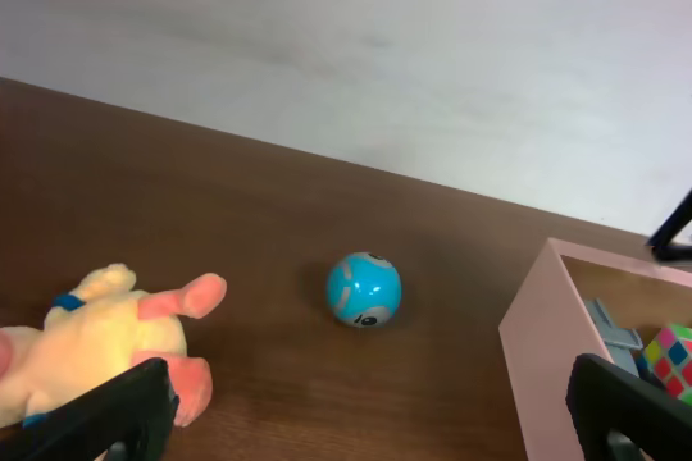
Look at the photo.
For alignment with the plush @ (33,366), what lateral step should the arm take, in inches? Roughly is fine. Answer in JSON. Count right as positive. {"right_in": -7}
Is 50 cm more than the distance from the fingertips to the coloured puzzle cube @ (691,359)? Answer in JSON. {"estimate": true}
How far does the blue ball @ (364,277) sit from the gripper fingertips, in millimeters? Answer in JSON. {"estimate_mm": 218}
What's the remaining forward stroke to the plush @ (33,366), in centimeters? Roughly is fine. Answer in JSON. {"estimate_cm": 8}
